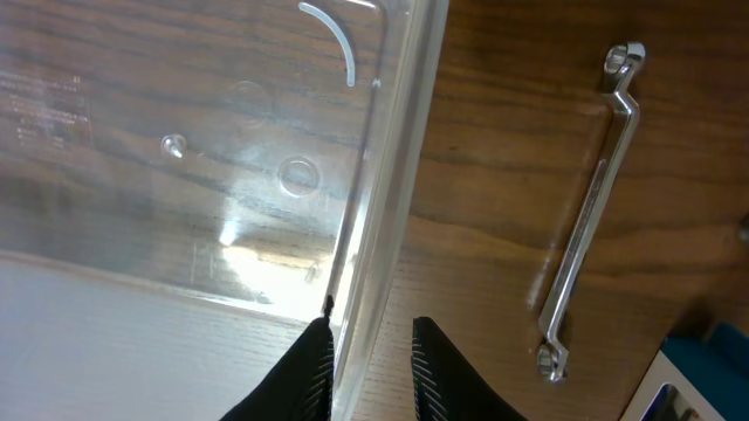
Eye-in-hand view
Prompt: Before grasping the container near x=214, y=121, should you move the gripper right? Write 1 for yes and 0 for no.
Response: 0

Prompt: if the hand moves 15 centimeters straight ahead, does it still fall short of the container near x=214, y=121
Write 1 for yes and 0 for no.
Response: 0

